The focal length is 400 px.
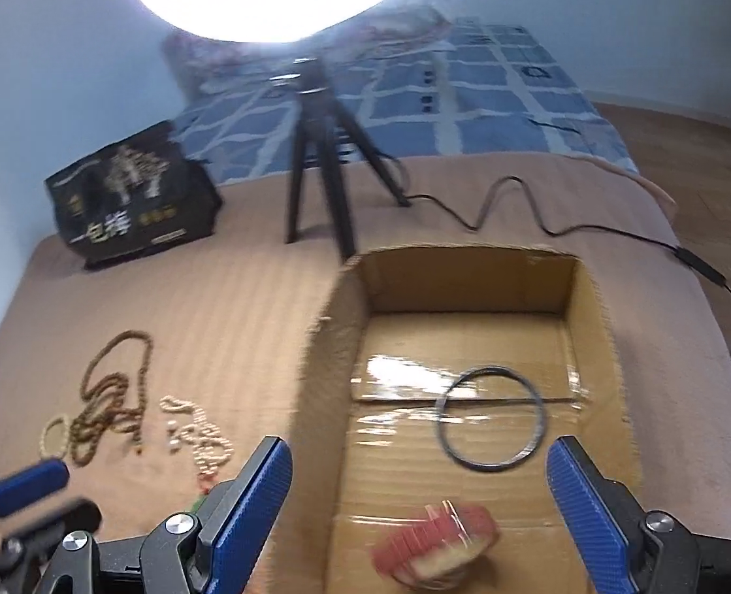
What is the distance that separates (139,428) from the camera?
302 mm

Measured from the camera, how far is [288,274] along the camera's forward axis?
390 millimetres

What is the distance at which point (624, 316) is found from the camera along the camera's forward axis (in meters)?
0.281

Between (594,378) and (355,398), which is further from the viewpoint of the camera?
(355,398)

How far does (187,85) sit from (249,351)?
1.048 m

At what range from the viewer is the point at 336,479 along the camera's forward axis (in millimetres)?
234

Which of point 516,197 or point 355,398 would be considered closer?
point 355,398

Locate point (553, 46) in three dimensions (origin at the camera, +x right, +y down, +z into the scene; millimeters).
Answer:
(664, -979, 1188)

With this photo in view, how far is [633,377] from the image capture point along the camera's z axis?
24.5 centimetres

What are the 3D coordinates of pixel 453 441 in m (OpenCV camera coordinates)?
(0.054, 0.091, 0.239)

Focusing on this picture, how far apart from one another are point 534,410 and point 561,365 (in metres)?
0.041

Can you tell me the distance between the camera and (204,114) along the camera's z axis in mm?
902

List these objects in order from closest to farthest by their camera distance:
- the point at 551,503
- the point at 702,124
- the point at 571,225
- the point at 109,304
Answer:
the point at 551,503, the point at 571,225, the point at 109,304, the point at 702,124

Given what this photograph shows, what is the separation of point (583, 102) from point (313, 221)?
21.56 inches

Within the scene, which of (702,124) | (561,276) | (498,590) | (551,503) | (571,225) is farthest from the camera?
(702,124)

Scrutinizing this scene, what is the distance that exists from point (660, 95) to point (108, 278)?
187.5cm

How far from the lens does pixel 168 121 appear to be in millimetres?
375

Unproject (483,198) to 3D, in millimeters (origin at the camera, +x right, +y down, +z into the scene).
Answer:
(122, -106, 404)

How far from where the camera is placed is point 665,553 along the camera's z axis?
0.050 m

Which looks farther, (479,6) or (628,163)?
(479,6)

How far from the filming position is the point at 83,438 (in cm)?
30.4

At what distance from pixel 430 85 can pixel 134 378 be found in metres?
0.706

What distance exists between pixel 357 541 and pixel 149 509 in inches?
6.80
